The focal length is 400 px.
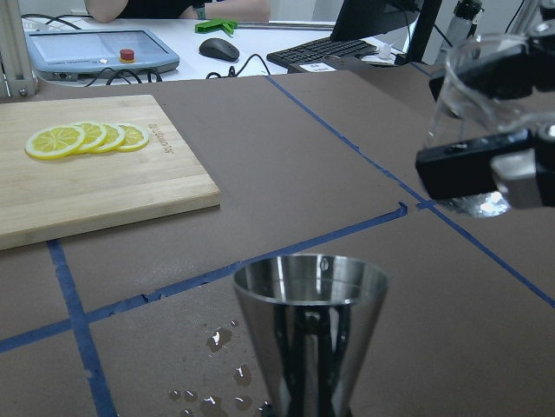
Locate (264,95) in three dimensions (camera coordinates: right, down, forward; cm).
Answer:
(-2.2, -19.2, 67.2)

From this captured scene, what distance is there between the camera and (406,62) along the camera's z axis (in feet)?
3.42

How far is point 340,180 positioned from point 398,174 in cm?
9.2

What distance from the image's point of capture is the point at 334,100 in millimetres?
703

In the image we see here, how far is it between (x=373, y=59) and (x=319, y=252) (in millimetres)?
1031

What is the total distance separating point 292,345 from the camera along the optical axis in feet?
0.40

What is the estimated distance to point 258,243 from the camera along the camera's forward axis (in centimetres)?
39.0

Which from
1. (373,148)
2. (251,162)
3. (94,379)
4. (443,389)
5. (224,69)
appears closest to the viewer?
(94,379)

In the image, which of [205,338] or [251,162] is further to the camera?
[251,162]

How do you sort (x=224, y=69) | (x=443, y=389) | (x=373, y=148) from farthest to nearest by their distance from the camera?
(x=224, y=69) → (x=373, y=148) → (x=443, y=389)

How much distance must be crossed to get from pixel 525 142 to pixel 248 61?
37.85 inches

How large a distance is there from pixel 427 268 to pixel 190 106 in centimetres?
39.7

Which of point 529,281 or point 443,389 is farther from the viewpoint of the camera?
point 529,281

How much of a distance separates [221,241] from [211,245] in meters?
0.01

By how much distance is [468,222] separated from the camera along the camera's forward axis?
0.48 m

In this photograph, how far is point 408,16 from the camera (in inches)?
41.51

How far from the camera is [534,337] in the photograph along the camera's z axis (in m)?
0.36

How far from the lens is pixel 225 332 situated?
309mm

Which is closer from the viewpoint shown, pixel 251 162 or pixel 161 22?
pixel 251 162

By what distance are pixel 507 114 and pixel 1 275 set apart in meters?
0.35

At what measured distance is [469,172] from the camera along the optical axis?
14.6 centimetres

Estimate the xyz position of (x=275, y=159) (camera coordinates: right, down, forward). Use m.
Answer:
(-0.003, -0.066, 0.518)

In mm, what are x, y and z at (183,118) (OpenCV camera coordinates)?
(-131, -128, 560)
